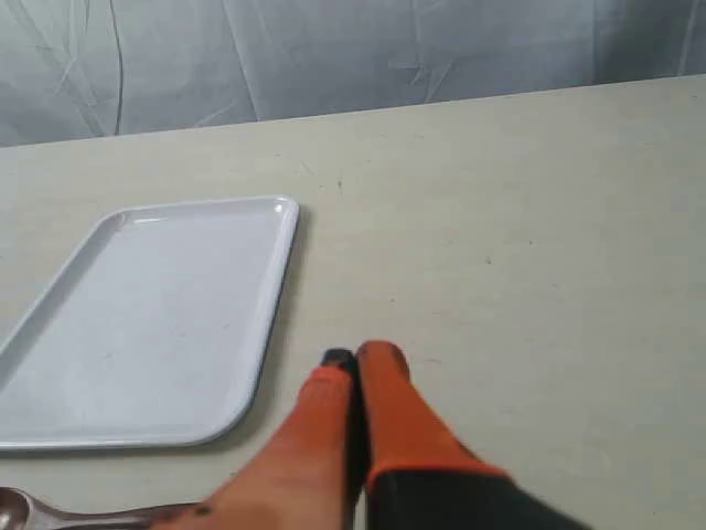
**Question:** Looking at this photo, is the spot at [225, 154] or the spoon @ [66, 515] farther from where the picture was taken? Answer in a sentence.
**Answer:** The spot at [225, 154] is more distant.

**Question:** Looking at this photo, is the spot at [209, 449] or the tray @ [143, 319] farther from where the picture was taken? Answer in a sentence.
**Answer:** The tray @ [143, 319] is more distant.

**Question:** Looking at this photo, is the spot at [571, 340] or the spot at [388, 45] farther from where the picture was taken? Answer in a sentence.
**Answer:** The spot at [388, 45] is more distant.

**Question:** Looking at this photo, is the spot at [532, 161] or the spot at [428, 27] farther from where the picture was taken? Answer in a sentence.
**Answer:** The spot at [428, 27] is more distant.

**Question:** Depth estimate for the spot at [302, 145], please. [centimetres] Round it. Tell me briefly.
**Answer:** 61 cm from the camera.

